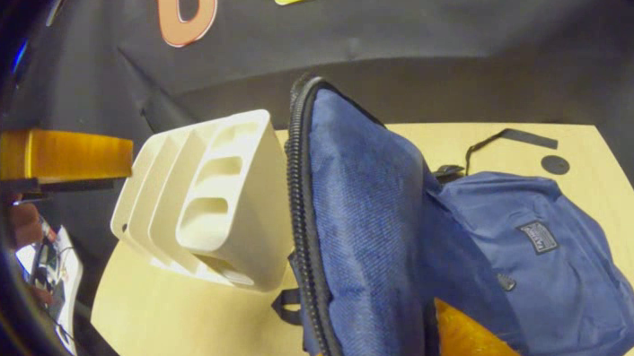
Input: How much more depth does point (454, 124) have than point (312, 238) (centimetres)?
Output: 49.0 centimeters
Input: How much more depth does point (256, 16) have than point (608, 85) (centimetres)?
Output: 26.5 centimeters
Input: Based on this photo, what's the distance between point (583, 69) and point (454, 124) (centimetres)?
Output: 30.4 centimeters
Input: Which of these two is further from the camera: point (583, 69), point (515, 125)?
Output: point (515, 125)
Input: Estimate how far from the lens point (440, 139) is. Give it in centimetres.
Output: 55.2 centimeters
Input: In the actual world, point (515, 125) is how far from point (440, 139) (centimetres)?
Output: 16.5 centimeters
